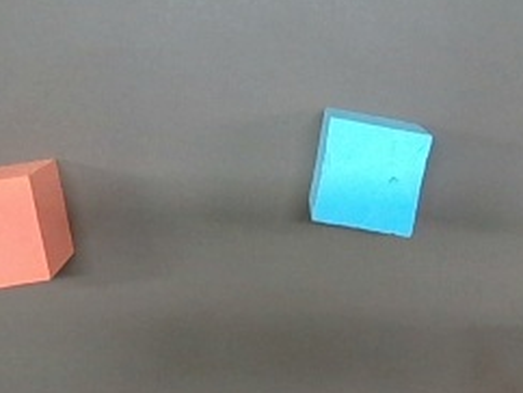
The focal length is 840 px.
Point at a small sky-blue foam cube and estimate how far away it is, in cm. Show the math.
Location: (372, 160)
Endpoints: (360, 227), (379, 117)
Size in pixels = sqrt((379 - 360)**2 + (227 - 117)**2) = 112 px
True size ~ 6.3 cm
Distance from the camera = focal length * true size / size in pixels = 840 * 6.3 / 112 = 47.2 cm
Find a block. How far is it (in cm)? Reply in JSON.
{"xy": [3, 232], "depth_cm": 47.1}
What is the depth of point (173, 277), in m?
0.541
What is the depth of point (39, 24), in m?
0.507
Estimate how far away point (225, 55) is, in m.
0.511
